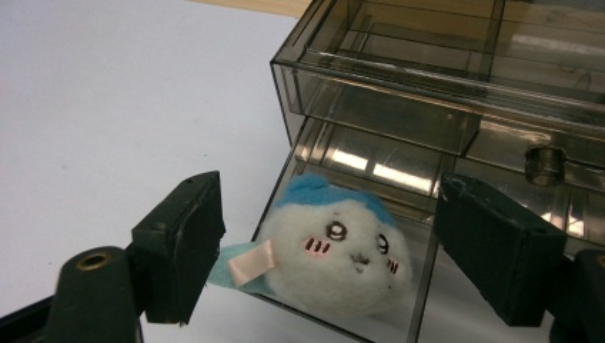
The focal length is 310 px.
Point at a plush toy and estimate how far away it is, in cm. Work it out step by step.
Pixel: (336, 250)
Opposite edges: (302, 307), (338, 188)
Size in the image = √((338 − 302)² + (307 − 188)²) = 124 px
Real size ≈ 4.7 cm
Distance = focal length × real size ÷ size in the image = 310 × 4.7 ÷ 124 = 11.8 cm
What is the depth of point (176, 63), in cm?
29.1
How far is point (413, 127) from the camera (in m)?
0.12
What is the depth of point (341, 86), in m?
0.12
